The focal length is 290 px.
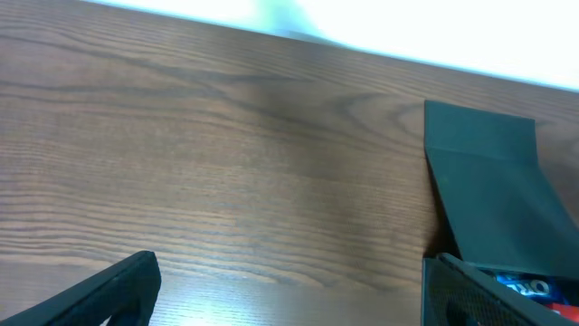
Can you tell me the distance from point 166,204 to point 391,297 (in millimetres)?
324

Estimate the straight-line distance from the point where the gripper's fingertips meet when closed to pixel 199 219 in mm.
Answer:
311

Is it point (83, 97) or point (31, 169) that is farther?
point (83, 97)

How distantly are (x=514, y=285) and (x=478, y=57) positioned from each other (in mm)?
354

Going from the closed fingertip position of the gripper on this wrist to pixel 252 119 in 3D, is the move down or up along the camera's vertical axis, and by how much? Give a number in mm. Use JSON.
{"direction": "up", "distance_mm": 95}

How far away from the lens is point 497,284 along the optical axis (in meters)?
0.070

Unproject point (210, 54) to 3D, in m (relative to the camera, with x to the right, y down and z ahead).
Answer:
(-0.119, -0.158, 0.427)

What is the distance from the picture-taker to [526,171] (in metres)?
0.451

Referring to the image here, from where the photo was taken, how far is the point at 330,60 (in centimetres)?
45.5

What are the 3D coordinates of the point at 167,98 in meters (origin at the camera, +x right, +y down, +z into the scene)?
(-0.172, -0.090, 0.405)

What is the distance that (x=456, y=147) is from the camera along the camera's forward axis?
17.90 inches

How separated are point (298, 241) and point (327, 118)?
18.1 centimetres

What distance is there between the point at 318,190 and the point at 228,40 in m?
0.259

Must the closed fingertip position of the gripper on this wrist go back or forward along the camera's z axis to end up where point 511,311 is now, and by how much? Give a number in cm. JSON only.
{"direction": "back", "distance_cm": 3.4}

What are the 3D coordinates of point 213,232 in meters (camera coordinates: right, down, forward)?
(-0.102, 0.089, 0.379)

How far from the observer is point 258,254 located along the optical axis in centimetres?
38.2

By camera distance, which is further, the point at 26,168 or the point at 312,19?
the point at 312,19

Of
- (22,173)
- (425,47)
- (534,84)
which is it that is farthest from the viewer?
(534,84)

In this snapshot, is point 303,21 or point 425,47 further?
point 425,47

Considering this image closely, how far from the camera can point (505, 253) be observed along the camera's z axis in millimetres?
349

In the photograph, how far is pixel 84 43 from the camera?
40.2 cm

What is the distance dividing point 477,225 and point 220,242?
0.327 m

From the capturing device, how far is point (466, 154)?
45.1 cm

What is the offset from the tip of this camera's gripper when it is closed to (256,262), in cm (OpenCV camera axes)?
(-4.5, 9.4, 28.4)

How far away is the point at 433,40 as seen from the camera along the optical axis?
1.508ft

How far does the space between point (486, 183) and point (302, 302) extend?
1.011 ft

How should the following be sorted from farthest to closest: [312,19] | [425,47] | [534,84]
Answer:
[534,84]
[425,47]
[312,19]
